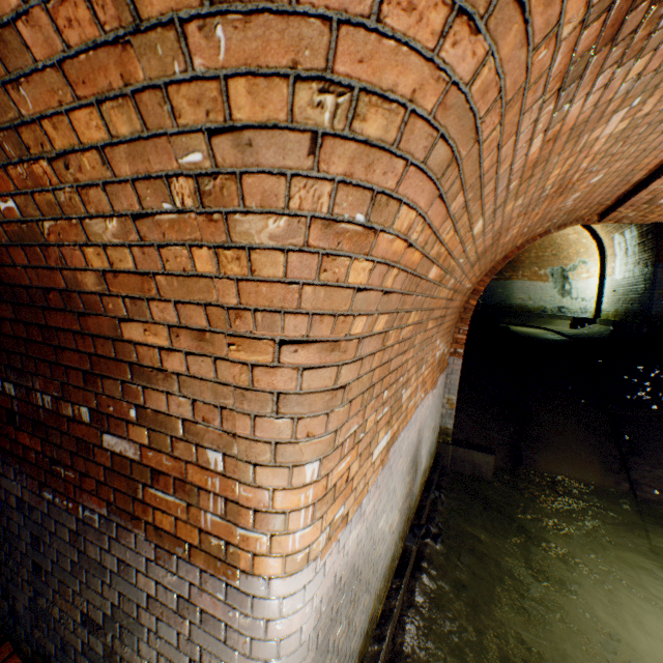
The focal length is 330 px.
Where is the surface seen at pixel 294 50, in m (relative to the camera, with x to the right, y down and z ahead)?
(-0.07, -0.56, 0.66)

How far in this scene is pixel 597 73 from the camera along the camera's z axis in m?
1.28

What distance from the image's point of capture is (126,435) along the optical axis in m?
1.46

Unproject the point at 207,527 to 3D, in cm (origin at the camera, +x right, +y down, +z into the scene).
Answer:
(-49, 78, 132)

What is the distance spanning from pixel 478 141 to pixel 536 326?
16973 millimetres

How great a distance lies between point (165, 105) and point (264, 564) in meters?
1.47

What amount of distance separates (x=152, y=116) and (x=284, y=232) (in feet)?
1.33

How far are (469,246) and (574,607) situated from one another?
4.53 meters

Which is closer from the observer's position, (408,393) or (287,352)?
(287,352)

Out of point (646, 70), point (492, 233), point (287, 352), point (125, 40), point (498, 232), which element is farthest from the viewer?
point (498, 232)

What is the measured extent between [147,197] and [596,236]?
1636cm

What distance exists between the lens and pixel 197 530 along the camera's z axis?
1345mm

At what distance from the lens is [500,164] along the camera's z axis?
4.69 ft

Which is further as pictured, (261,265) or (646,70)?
(646,70)

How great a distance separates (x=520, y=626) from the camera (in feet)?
11.3

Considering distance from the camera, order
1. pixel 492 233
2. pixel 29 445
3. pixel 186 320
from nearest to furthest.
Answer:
pixel 186 320, pixel 29 445, pixel 492 233

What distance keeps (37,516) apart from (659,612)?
20.6 feet

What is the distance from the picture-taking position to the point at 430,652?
2939 millimetres

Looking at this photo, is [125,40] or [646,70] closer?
[125,40]

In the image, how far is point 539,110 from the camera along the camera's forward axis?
1.24 metres

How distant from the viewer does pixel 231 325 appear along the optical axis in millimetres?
1045

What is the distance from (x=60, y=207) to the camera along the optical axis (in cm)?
114

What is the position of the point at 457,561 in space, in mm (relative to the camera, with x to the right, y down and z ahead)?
(1544, 2827, 4066)
